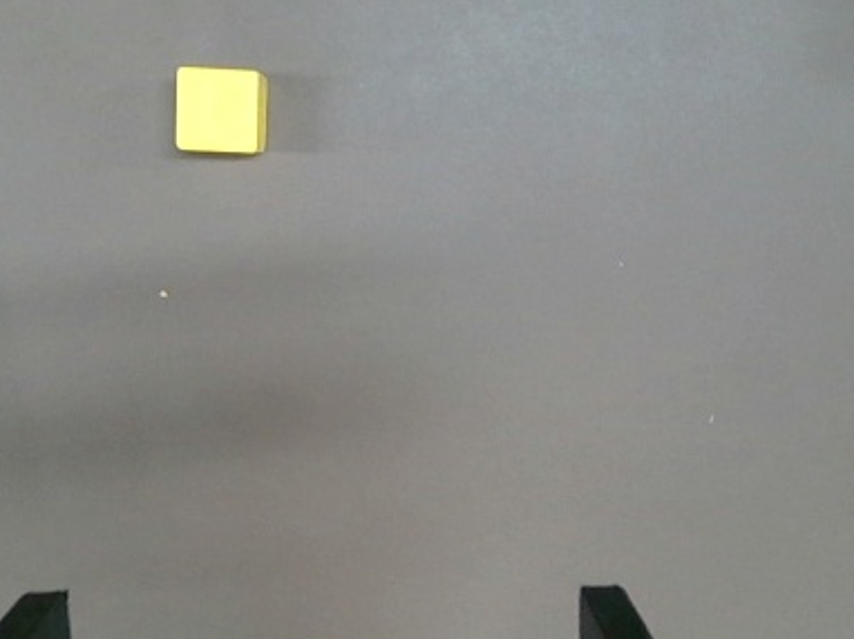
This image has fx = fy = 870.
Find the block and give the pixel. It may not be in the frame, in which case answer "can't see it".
column 217, row 110

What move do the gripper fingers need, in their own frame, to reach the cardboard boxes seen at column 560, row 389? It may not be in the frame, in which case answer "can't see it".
can't see it

